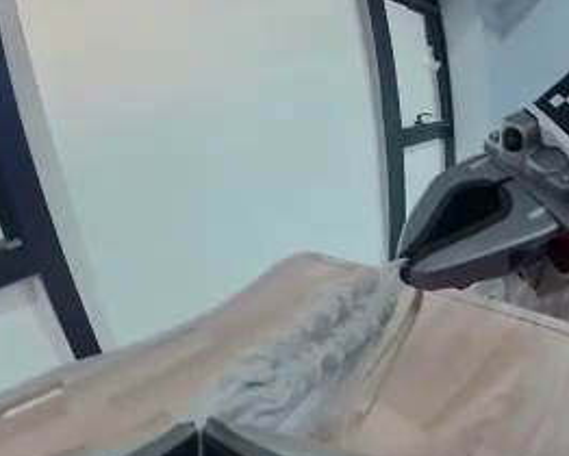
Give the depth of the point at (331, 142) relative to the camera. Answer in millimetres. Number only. 1368
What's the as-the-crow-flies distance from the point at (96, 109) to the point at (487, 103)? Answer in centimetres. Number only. 220.8
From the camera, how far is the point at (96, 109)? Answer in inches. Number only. 28.4
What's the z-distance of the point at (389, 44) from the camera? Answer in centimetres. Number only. 153.2
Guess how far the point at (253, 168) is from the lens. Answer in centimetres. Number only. 109.9
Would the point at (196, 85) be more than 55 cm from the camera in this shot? Yes.
